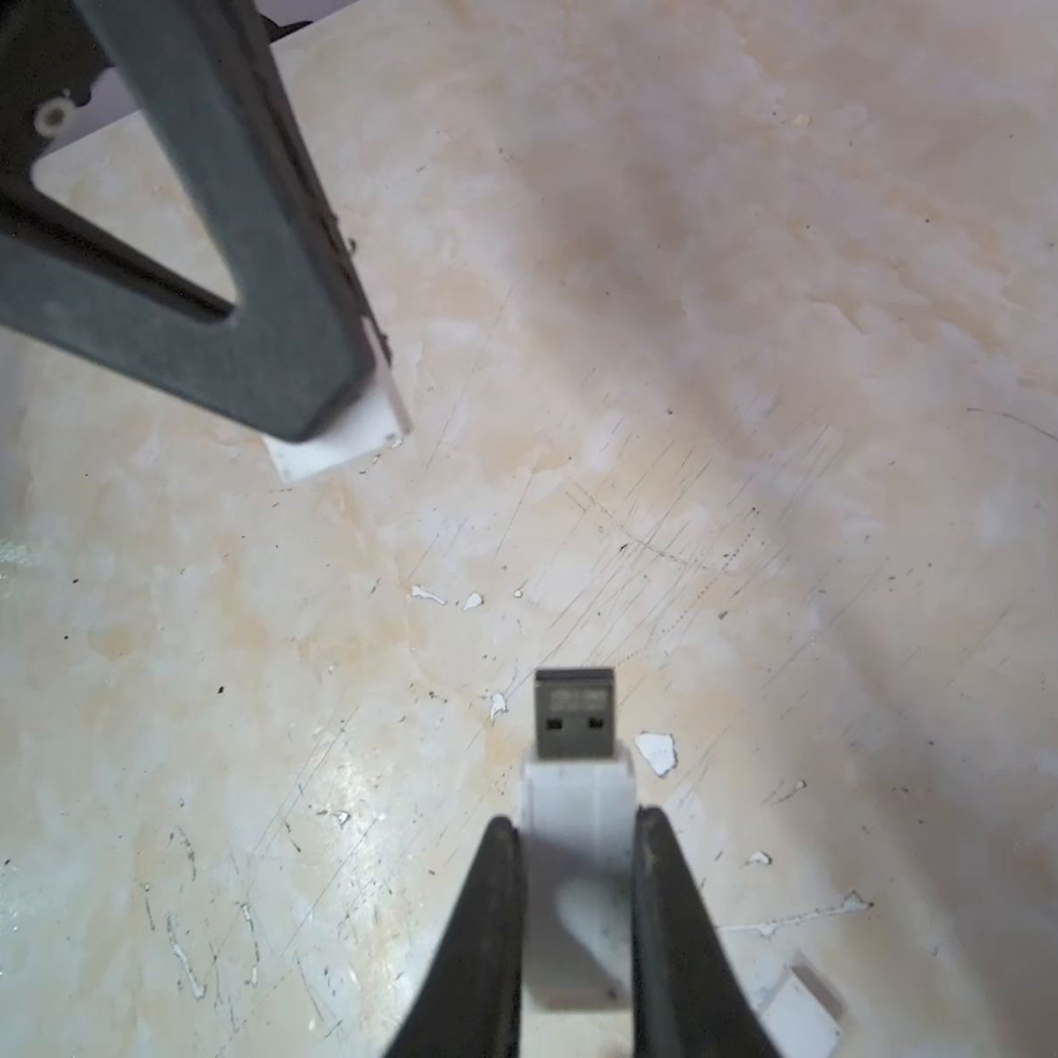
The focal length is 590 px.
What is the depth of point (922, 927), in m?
0.165
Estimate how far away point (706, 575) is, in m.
0.209
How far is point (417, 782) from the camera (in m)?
0.201
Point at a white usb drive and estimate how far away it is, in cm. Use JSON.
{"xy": [573, 797], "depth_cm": 9.2}
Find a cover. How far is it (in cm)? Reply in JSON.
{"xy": [337, 450], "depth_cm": 7.9}
